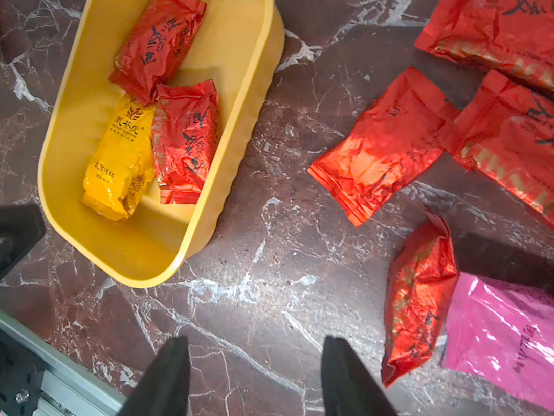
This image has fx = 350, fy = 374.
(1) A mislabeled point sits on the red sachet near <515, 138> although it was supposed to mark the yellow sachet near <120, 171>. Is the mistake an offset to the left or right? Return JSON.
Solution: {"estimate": "right"}
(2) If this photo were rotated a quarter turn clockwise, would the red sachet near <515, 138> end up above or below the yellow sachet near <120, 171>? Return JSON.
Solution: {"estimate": "below"}
